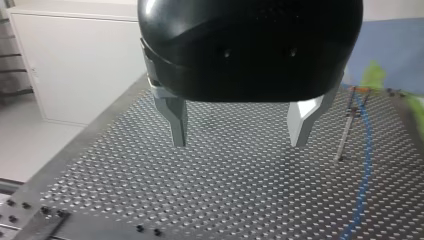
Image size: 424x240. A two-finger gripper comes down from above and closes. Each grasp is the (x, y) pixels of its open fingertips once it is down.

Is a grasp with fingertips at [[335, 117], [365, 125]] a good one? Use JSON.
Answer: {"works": true}

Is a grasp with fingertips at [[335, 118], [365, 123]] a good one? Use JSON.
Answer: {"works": true}

